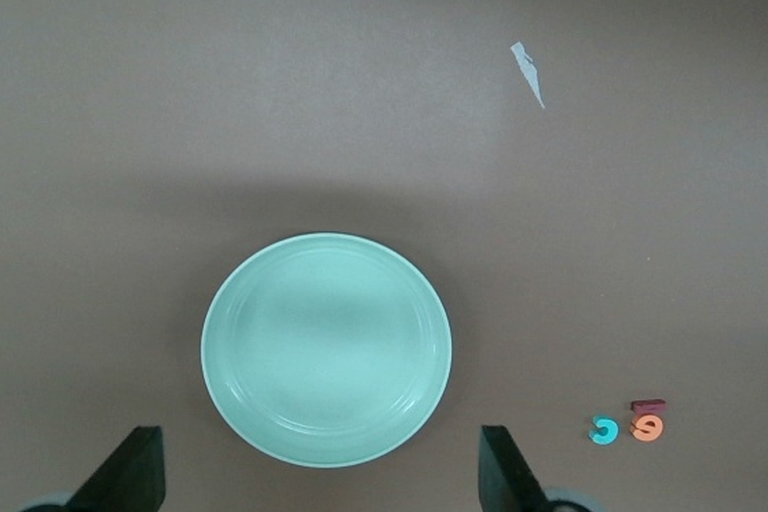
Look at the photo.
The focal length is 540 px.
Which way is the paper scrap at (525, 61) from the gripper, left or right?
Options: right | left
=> right
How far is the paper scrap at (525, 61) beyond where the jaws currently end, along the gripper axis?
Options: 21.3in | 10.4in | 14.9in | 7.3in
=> 10.4in
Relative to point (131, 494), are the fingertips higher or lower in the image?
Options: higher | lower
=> higher
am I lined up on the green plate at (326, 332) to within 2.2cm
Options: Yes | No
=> No
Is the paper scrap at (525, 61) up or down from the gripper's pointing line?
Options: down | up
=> up
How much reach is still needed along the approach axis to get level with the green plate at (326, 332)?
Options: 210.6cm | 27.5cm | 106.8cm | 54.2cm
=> 27.5cm
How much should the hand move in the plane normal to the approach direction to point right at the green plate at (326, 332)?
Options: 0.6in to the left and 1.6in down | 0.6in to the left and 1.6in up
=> 0.6in to the left and 1.6in down
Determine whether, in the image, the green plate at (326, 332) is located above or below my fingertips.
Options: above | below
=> above
